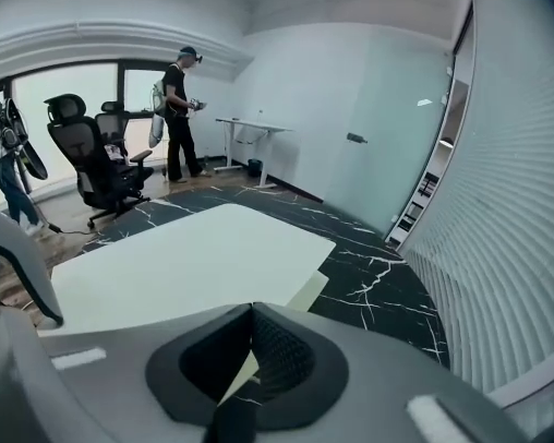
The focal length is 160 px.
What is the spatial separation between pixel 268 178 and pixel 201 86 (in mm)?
1870

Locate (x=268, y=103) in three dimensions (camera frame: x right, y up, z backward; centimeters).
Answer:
(-7.9, 172.2, -211.2)

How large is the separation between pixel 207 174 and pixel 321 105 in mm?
1778

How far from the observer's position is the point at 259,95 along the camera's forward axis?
215.2 cm

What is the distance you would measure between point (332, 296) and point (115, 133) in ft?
7.843

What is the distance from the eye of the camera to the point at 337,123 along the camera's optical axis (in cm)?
171.0

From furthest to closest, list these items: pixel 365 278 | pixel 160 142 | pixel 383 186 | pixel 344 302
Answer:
pixel 160 142, pixel 383 186, pixel 365 278, pixel 344 302

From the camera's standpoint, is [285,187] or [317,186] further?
[285,187]

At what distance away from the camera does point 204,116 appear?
2354 mm

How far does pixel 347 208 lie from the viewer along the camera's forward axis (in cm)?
191.1

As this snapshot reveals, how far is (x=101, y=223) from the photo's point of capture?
2.993 ft

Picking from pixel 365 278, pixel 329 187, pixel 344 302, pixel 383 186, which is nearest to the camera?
pixel 344 302

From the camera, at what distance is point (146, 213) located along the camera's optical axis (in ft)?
1.051

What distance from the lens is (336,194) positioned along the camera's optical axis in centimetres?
193.1

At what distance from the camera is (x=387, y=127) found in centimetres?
138.7

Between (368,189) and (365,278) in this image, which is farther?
(368,189)

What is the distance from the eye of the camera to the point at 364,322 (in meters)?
0.238

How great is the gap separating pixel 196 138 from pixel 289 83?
172.8cm

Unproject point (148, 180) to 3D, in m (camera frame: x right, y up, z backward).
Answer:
(-1.730, 0.574, -1.822)

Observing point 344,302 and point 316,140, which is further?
point 316,140

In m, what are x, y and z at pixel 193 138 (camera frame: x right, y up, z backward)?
(-1.390, 1.445, -2.423)

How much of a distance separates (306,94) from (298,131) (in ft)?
1.590

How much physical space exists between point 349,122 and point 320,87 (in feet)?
1.870
